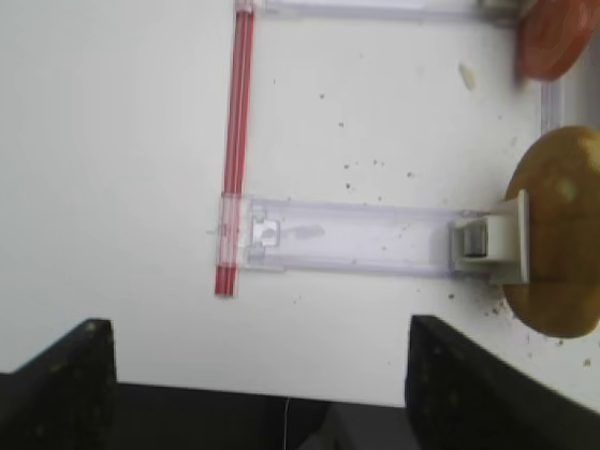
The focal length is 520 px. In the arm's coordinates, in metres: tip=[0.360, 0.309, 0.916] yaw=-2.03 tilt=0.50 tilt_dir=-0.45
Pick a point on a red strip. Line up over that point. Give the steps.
Red strip: pixel (236, 153)
Going straight down, the gripper lands at: (259, 324)
Gap right in the picture: about -0.012 m
Gap up in the picture: about 0.092 m
Picture right, in the arm's axes = (cos(yaw), sin(yaw)) = (cos(-2.03), sin(-2.03)) = (-0.443, -0.896)
Picture up, in the arm's axes = (-sin(yaw), cos(yaw)) = (0.896, -0.443)
Move = gap right * picture right + gap up * picture up = -0.012 * (-0.443, -0.896) + 0.092 * (0.896, -0.443) = (0.088, -0.030) m
New position = tip + move = (0.360, 0.309) + (0.088, -0.030) = (0.448, 0.279) m
Length of the move = sqrt(0.088^2 + (-0.030)^2) = 0.093 m
Already lined up (within 0.02 m)? 0.093 >= 0.02, so no
